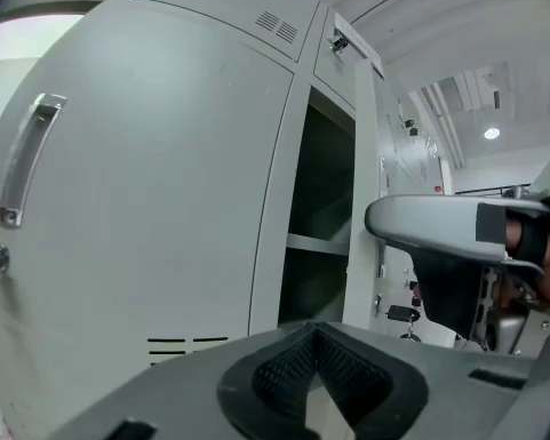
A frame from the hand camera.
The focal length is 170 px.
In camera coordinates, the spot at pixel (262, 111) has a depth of 17.5 centimeters.
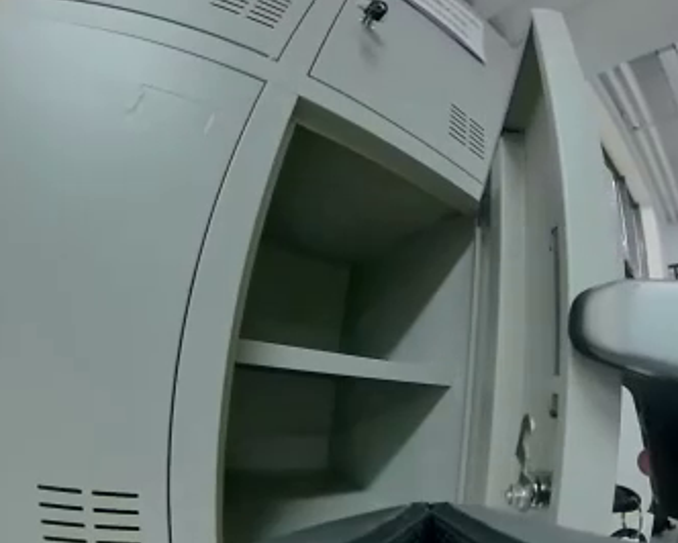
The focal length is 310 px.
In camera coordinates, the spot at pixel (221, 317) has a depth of 20.7 centimeters.
